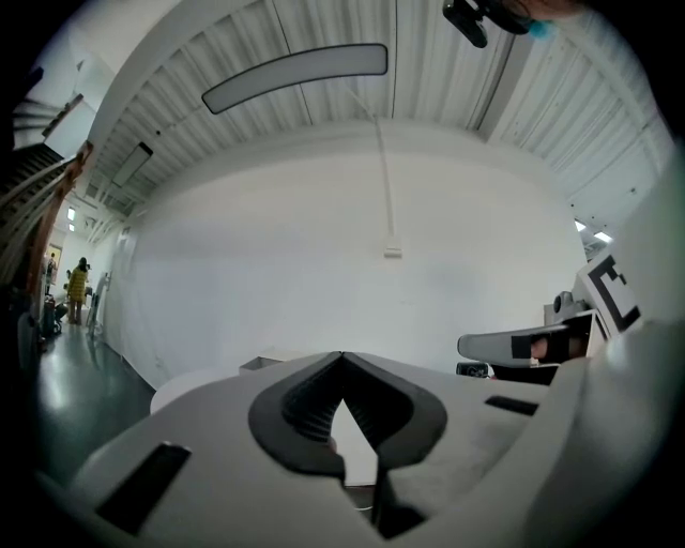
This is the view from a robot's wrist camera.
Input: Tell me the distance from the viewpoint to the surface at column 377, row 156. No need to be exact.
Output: Approximately 97 cm.
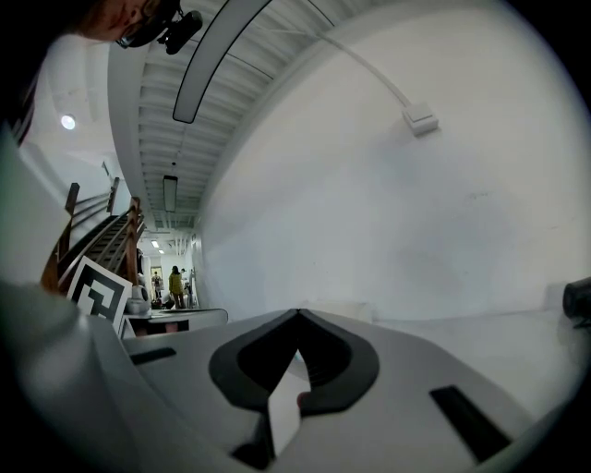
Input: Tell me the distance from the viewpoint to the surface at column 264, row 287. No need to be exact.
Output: Approximately 84 cm.
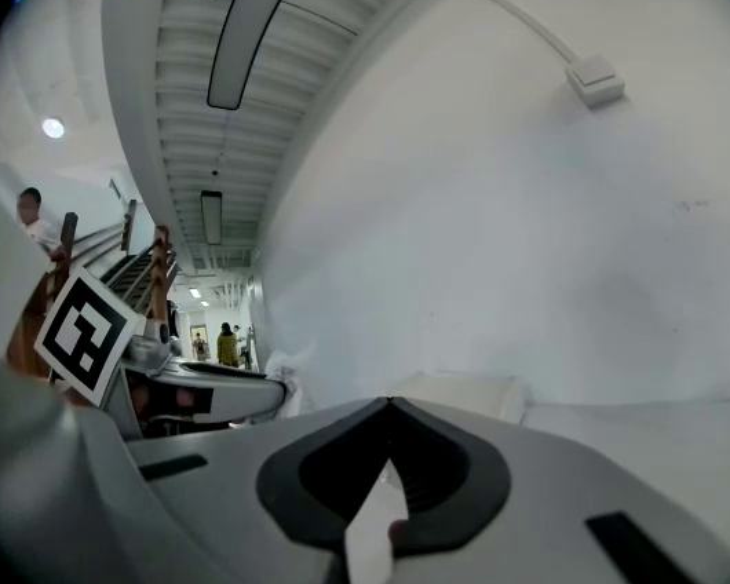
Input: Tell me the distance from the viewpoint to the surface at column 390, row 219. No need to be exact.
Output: Approximately 64 cm.
